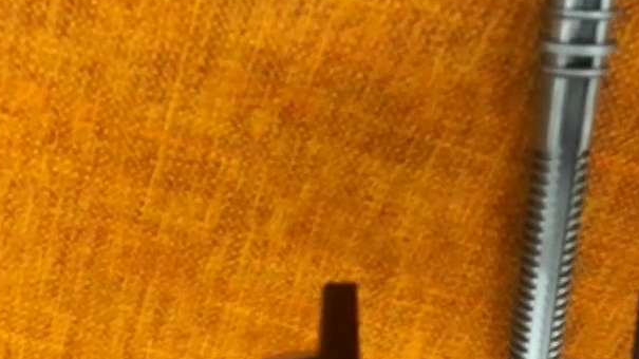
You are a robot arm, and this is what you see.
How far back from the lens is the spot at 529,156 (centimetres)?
I'd say 19.4 cm.
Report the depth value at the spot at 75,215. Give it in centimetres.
It's 20.8 cm away.
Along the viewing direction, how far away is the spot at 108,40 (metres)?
The camera is 0.192 m from the spot at 108,40.
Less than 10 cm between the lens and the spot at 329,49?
Nope
